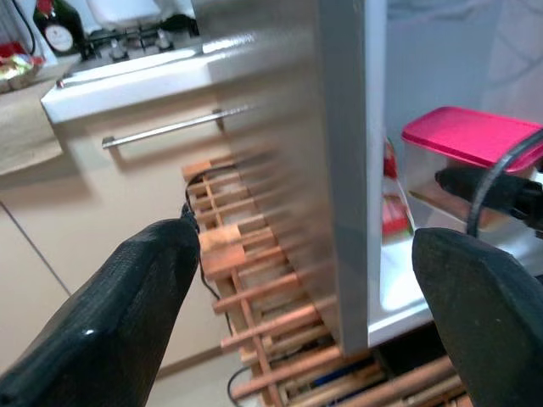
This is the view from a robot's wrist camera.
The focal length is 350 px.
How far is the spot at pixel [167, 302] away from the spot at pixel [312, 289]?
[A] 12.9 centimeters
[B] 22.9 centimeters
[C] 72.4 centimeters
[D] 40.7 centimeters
[B]

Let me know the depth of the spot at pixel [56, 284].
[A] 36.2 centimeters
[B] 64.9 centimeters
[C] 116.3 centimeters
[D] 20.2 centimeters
[B]

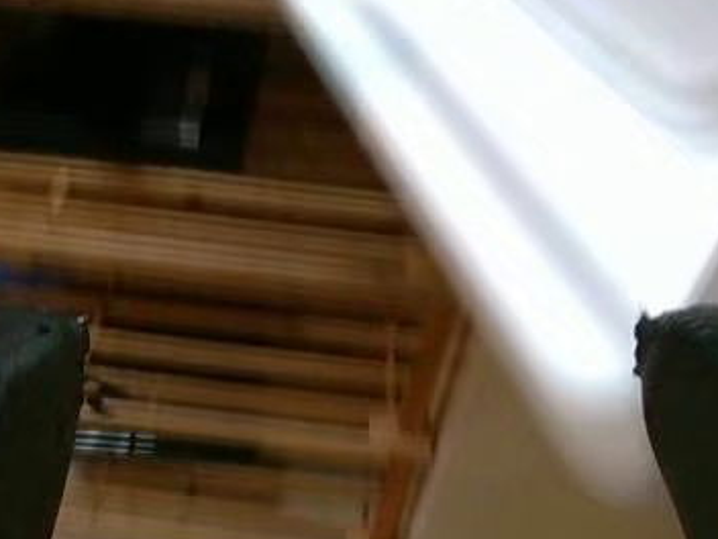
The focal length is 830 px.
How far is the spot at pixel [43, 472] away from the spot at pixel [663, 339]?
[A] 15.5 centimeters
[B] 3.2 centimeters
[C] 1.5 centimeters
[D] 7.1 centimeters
[D]

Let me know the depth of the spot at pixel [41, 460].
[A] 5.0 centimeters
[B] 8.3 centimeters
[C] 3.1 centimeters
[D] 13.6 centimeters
[B]

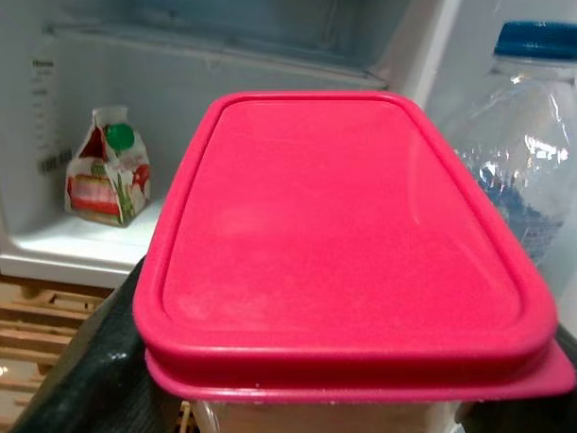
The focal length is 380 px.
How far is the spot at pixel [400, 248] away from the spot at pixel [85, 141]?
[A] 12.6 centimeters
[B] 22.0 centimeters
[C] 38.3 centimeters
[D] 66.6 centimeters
[C]

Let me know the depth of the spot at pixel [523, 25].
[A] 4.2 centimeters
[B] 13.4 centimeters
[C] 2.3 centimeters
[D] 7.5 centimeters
[B]

